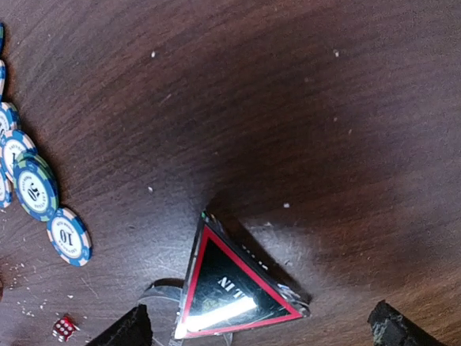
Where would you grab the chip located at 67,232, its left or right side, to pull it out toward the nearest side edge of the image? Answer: left
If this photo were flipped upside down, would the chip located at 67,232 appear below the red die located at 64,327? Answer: yes
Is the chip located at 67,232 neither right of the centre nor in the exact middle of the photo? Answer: yes
